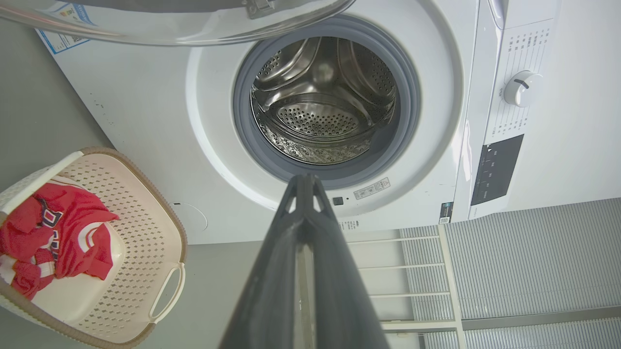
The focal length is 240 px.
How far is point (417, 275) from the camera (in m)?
1.848
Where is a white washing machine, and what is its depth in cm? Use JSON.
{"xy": [210, 122], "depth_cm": 47.5}
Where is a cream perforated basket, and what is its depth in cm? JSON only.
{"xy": [98, 310], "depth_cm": 42.8}
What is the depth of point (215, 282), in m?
0.839
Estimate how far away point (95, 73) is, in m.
0.422
